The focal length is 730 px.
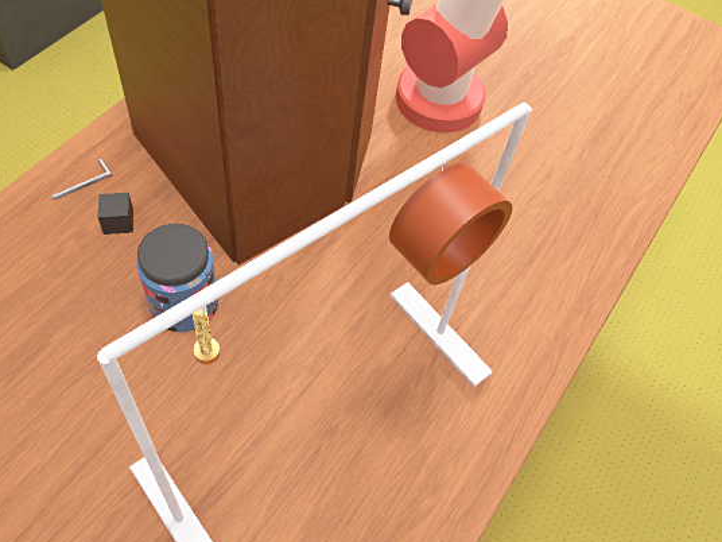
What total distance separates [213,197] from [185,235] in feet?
0.26

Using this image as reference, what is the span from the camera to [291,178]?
0.90m

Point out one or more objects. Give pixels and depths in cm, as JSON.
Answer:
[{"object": "cube", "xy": [115, 213], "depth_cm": 94.9}, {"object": "jar", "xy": [175, 270], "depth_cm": 81.4}, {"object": "bolt", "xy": [205, 344], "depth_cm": 52.9}]

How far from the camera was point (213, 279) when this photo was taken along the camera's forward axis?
2.854 feet

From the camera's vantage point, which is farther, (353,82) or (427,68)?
(427,68)

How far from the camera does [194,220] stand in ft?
3.29

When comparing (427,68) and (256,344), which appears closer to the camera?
(256,344)

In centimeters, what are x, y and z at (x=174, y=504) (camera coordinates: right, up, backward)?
(-18.5, -23.1, -72.3)

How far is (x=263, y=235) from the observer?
0.95m

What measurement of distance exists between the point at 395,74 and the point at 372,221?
306mm

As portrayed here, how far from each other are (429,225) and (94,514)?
49.8 cm

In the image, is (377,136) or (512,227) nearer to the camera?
(512,227)

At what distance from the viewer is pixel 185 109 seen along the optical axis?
819mm

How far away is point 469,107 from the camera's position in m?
1.12

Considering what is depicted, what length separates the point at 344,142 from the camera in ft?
3.00

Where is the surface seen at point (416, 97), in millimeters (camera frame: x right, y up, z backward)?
(86, 267, -1120)

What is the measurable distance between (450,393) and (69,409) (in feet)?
1.48

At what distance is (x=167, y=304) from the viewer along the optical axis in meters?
0.84
